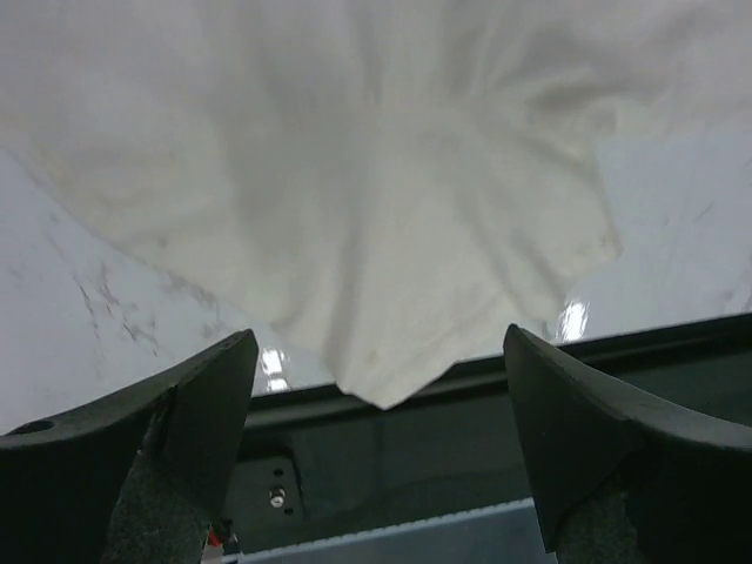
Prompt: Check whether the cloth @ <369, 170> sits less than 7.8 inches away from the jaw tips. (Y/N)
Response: Y

